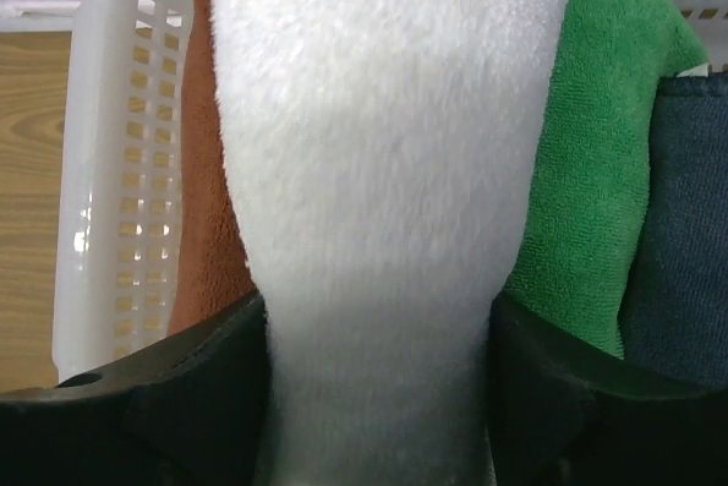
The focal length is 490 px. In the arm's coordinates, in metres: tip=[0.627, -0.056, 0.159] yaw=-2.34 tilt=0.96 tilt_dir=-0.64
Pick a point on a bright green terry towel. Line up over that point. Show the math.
Bright green terry towel: at (627, 38)
Spot straight below the gripper: (377, 288)
Error right in the picture ≈ 0.077 m
Error up in the picture ≈ 0.074 m
Picture right, in the arm's axes = (cos(yaw), sin(yaw)) = (cos(-2.34), sin(-2.34)) = (-0.696, -0.718)
Picture up, in the arm's axes = (-sin(yaw), cos(yaw)) = (0.718, -0.696)
Move = error right · picture right + error up · picture up = 0.077 · (-0.696, -0.718) + 0.074 · (0.718, -0.696) = (0.000, -0.107) m
Target = tip + move = (0.627, -0.056) + (0.000, -0.107) = (0.627, -0.163) m
Length of the move = √(0.000² + (-0.107)²) = 0.107 m
Already lined up (within 0.02 m)? 0.107 ≥ 0.02, so no
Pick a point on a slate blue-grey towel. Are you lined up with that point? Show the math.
Slate blue-grey towel: at (702, 302)
Spot straight below the gripper: (377, 288)
Error right in the picture ≈ 0.095 m
Error up in the picture ≈ -0.005 m
Picture right, in the arm's axes = (cos(yaw), sin(yaw)) = (cos(-2.34), sin(-2.34)) = (-0.696, -0.718)
Picture up, in the arm's axes = (-sin(yaw), cos(yaw)) = (0.718, -0.696)
Move = error right · picture right + error up · picture up = 0.095 · (-0.696, -0.718) + (-0.005) · (0.718, -0.696) = (-0.070, -0.065) m
Target = tip + move = (0.627, -0.056) + (-0.070, -0.065) = (0.557, -0.121) m
Length of the move = √((-0.070)² + (-0.065)²) = 0.096 m
Lined up (within 0.02 m)? 0.096 ≥ 0.02, so no
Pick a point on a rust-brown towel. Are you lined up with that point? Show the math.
Rust-brown towel: at (213, 271)
Spot straight below the gripper: (377, 288)
Error right in the picture ≈ -0.052 m
Error up in the picture ≈ 0.006 m
Picture right, in the arm's axes = (cos(yaw), sin(yaw)) = (cos(-2.34), sin(-2.34)) = (-0.696, -0.718)
Picture up, in the arm's axes = (-sin(yaw), cos(yaw)) = (0.718, -0.696)
Move = error right · picture right + error up · picture up = -0.052 · (-0.696, -0.718) + 0.006 · (0.718, -0.696) = (0.040, 0.033) m
Target = tip + move = (0.627, -0.056) + (0.040, 0.033) = (0.667, -0.023) m
Length of the move = √(0.040² + 0.033²) = 0.052 m
Lined up (within 0.02 m)? 0.052 ≥ 0.02, so no
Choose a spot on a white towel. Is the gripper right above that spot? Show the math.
White towel: at (384, 56)
Spot straight below the gripper: (377, 288)
Error right in the picture ≈ 0.014 m
Error up in the picture ≈ 0.047 m
Picture right, in the arm's axes = (cos(yaw), sin(yaw)) = (cos(-2.34), sin(-2.34)) = (-0.696, -0.718)
Picture up, in the arm's axes = (-sin(yaw), cos(yaw)) = (0.718, -0.696)
Move = error right · picture right + error up · picture up = 0.014 · (-0.696, -0.718) + 0.047 · (0.718, -0.696) = (0.024, -0.043) m
Target = tip + move = (0.627, -0.056) + (0.024, -0.043) = (0.651, -0.099) m
Length of the move = √(0.024² + (-0.043)²) = 0.049 m
Lined up (within 0.02 m)? 0.049 ≥ 0.02, so no
